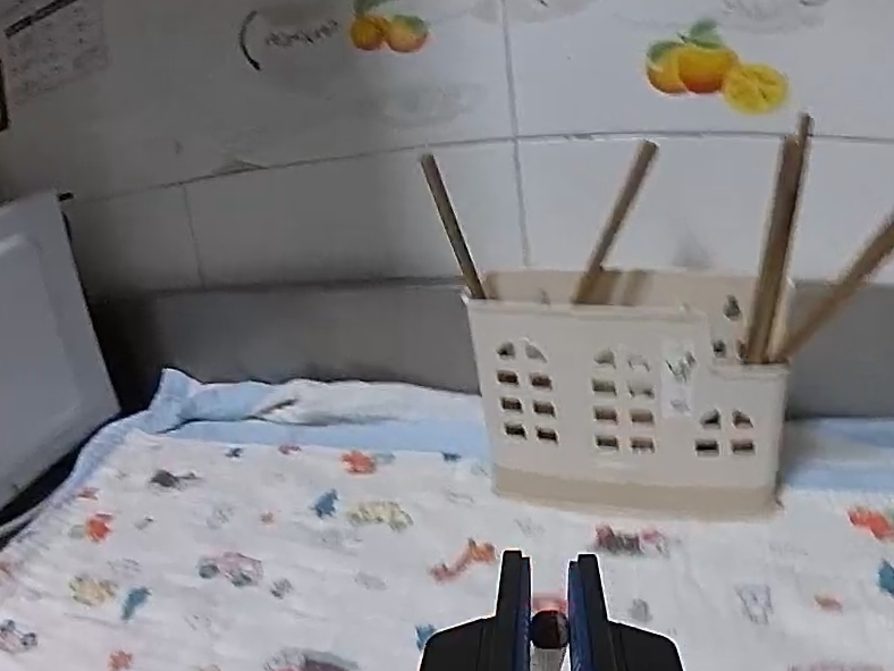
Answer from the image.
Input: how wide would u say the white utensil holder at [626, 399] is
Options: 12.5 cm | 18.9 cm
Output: 18.9 cm
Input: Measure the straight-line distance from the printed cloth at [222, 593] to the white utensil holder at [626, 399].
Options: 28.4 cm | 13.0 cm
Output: 28.4 cm
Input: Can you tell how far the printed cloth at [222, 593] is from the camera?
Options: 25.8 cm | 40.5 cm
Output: 40.5 cm
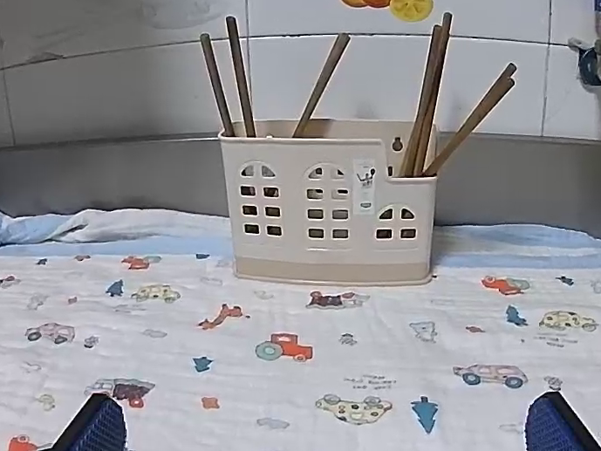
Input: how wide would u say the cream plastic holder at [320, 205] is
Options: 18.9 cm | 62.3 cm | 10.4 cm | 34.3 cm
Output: 18.9 cm
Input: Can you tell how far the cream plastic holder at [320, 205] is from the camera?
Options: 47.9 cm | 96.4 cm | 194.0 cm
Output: 47.9 cm
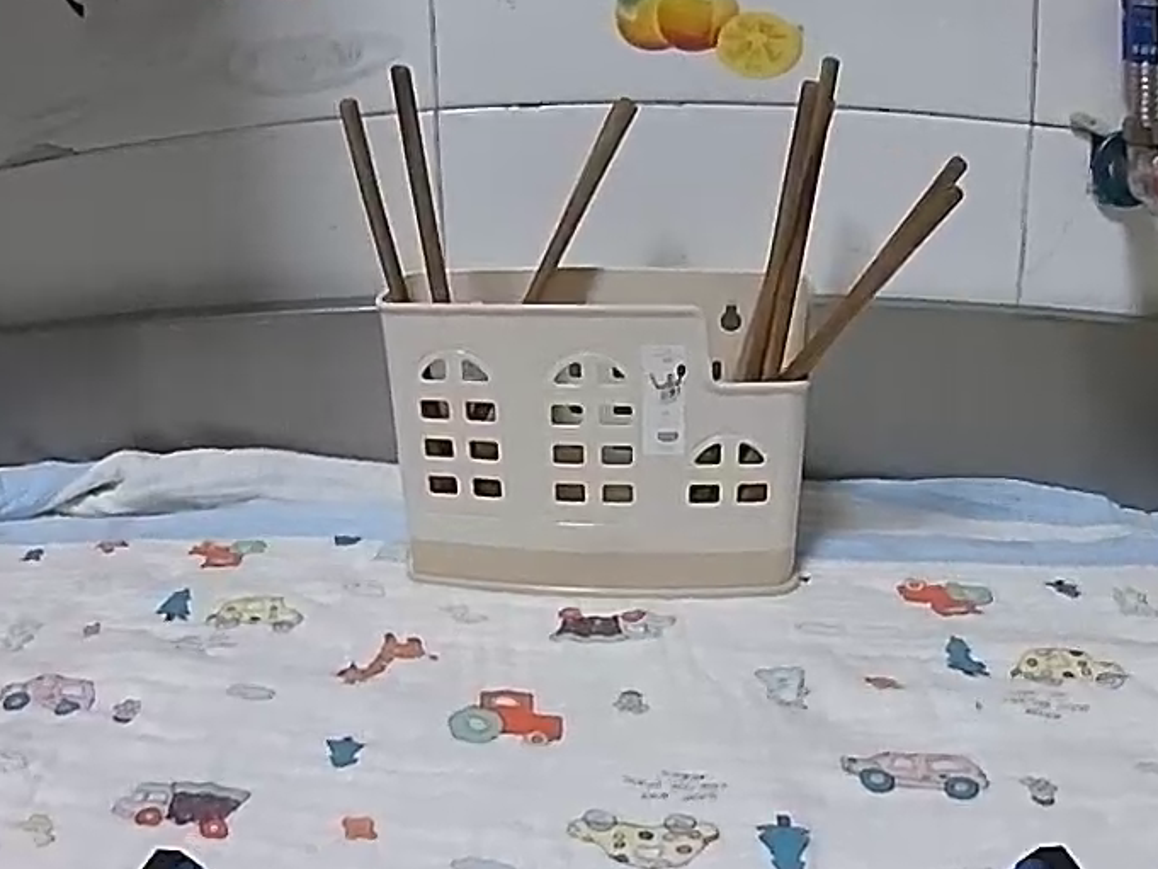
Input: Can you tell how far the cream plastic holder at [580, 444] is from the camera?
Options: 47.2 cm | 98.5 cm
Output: 47.2 cm
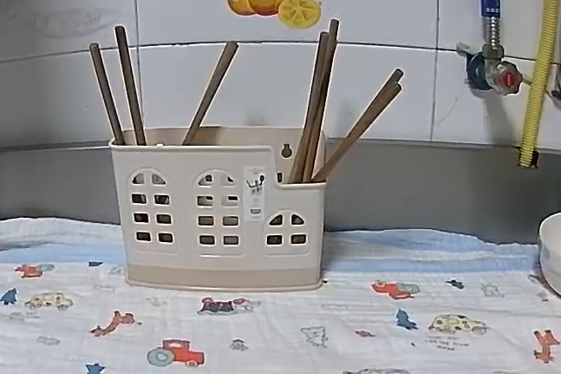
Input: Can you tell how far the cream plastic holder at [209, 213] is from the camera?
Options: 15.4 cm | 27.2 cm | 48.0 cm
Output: 48.0 cm
